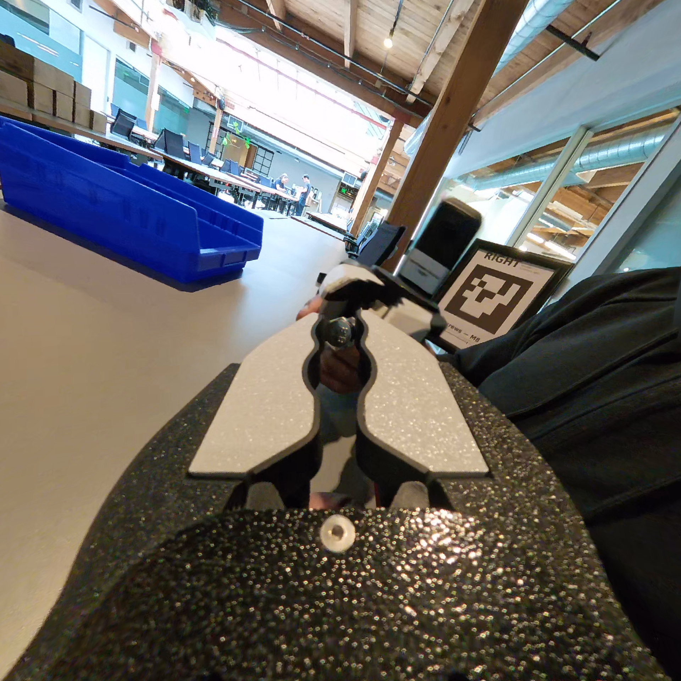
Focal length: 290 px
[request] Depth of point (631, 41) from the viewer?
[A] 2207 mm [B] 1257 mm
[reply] [A] 2207 mm
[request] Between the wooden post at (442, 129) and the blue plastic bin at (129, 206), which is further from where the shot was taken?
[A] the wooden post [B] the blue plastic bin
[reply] [A] the wooden post
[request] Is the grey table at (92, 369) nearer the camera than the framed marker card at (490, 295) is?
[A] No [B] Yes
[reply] [B] Yes
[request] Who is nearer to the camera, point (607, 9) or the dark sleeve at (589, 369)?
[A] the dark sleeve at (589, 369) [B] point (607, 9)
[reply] [A] the dark sleeve at (589, 369)
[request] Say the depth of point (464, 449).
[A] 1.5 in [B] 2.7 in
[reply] [B] 2.7 in
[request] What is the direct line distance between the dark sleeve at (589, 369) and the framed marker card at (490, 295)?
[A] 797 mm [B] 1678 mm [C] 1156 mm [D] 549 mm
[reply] [D] 549 mm
